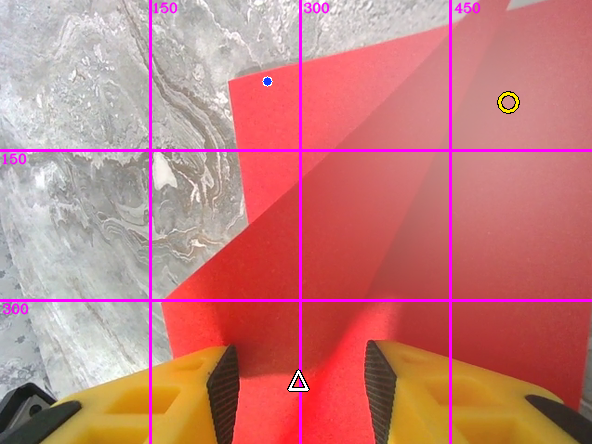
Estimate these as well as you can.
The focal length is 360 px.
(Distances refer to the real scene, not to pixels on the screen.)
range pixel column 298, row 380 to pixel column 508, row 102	9 cm
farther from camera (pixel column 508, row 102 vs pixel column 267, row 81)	pixel column 267, row 81
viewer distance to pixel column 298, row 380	10 cm
